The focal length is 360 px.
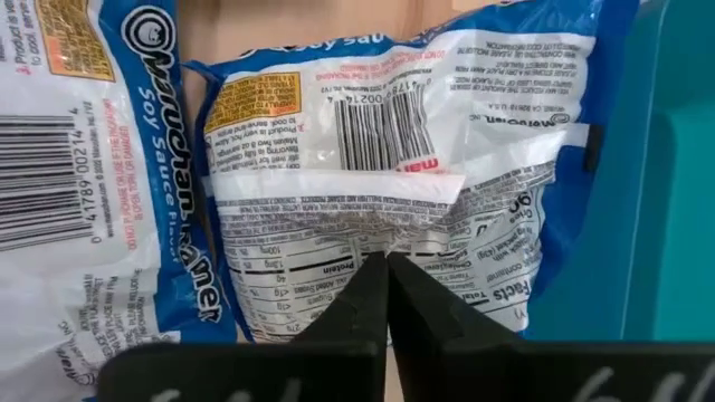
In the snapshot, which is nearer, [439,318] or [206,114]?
[439,318]

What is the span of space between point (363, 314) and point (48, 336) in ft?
0.276

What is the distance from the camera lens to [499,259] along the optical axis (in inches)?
4.30

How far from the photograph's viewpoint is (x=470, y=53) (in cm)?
10.3

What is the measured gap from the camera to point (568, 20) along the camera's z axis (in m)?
0.100

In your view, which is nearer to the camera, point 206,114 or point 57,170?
point 57,170

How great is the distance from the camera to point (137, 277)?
0.329 ft

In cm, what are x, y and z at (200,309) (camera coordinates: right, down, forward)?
(-4.8, 3.3, 11.2)

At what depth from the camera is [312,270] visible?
0.106m

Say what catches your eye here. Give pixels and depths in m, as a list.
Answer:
- blue-and-white packet (381, 168): 0.101 m

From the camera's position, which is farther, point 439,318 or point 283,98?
point 283,98

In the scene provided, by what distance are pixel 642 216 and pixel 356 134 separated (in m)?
0.188

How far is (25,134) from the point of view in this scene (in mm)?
88

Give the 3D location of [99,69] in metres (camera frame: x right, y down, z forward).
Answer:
(-0.069, -0.036, 0.096)

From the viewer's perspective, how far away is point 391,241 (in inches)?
4.18

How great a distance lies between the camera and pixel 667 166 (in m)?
0.197

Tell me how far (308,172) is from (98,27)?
7.0cm

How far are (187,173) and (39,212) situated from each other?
0.126ft
